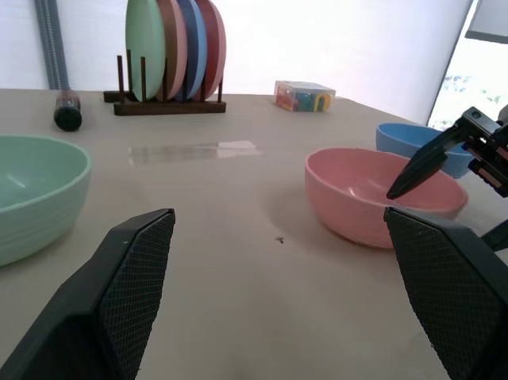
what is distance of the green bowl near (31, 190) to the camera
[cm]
25.8 cm.

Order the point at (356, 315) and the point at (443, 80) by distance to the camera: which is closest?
The point at (356, 315).

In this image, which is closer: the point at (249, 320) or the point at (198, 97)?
The point at (249, 320).

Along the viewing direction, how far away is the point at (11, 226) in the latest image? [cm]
18.0 cm.

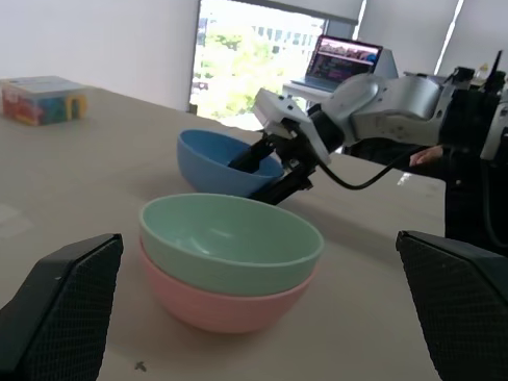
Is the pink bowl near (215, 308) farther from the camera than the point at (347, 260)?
No.

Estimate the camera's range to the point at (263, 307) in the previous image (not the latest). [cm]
19.4 cm.

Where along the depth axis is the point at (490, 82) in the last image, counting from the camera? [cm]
40.2 cm.

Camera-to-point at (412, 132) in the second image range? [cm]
42.1 cm.

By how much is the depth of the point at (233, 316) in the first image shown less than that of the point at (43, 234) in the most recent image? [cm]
18.2 cm.

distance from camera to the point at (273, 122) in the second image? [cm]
43.1 cm.

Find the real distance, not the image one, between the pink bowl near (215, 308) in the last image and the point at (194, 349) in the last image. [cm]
3.6 cm.

